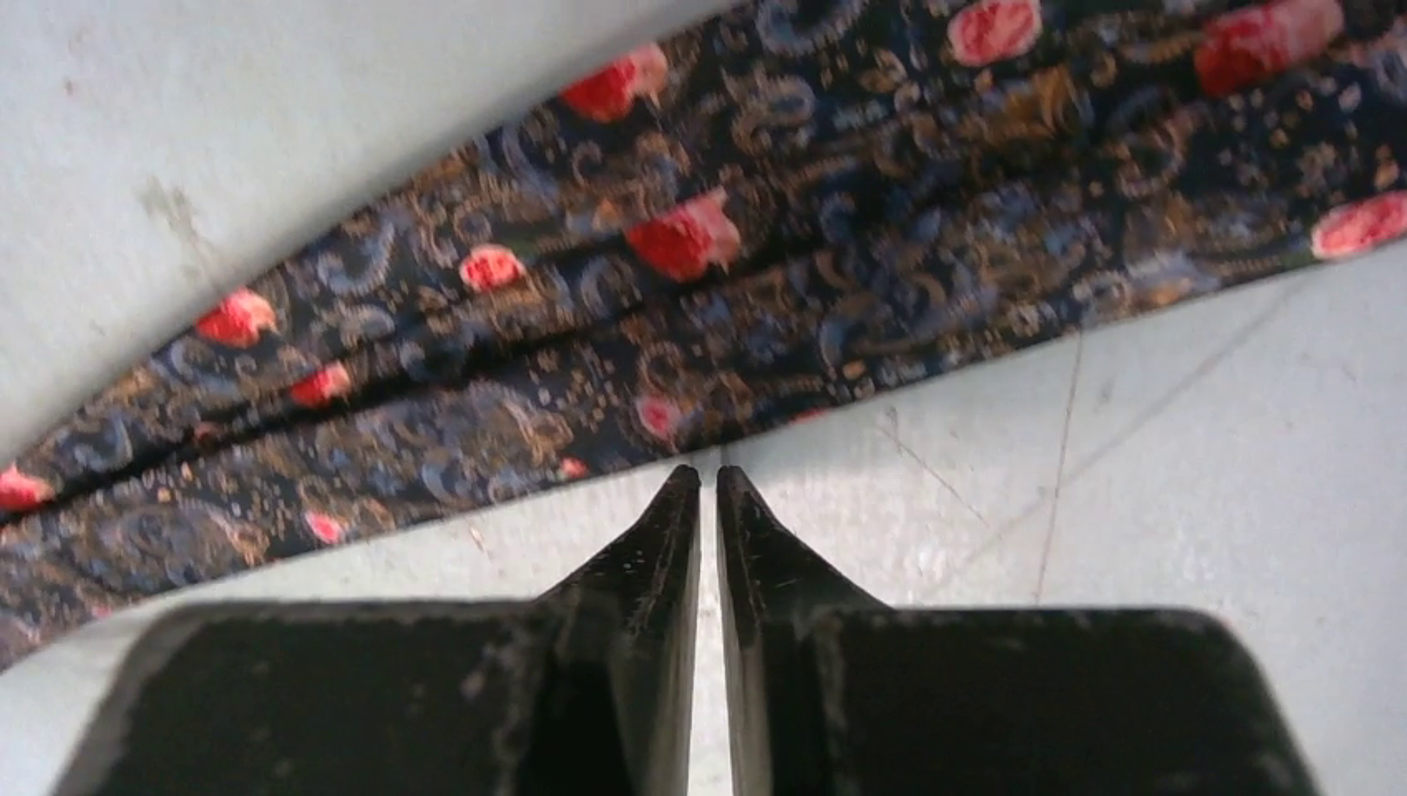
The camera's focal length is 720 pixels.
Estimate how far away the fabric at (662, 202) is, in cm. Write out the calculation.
Physical size: about 6.7 cm
Endpoints: (619, 60), (733, 438)
Apparent size = sqrt((733 - 619)^2 + (438 - 60)^2) = 395 px
Distance from the camera = focal length * physical size / apparent size = 720 * 6.7 / 395 = 12.2 cm
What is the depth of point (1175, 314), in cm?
12.3
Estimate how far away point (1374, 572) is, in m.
0.144
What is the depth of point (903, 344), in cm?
11.9
